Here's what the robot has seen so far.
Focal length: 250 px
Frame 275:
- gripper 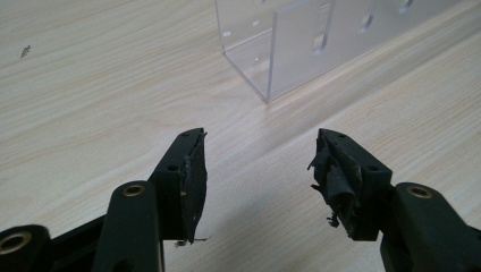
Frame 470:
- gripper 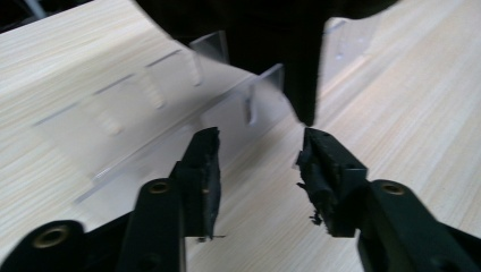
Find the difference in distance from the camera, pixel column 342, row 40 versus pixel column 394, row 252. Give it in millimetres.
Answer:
My estimate is 165 mm.
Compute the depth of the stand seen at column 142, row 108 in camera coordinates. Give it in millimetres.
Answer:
192 mm from the camera.
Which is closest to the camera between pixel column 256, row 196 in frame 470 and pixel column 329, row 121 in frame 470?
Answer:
Pixel column 256, row 196 in frame 470 is in front.
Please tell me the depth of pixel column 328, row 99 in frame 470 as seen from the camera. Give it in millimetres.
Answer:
246 mm from the camera.
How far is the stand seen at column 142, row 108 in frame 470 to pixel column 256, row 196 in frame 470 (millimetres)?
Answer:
That's roughly 112 mm.
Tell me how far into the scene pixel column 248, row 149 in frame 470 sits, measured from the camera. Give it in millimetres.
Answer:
217 mm from the camera.
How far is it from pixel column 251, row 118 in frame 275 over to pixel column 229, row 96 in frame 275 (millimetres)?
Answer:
I get 26 mm.
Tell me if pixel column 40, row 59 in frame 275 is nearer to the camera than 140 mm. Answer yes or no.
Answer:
No.
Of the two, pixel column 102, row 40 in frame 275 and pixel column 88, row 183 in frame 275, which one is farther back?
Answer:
Pixel column 102, row 40 in frame 275 is farther.
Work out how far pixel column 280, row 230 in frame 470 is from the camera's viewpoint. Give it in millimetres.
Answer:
176 mm from the camera.
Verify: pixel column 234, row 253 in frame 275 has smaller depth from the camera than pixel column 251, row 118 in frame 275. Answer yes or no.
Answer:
Yes.
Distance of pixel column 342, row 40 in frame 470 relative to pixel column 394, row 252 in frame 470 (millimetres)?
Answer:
That's roughly 208 mm.
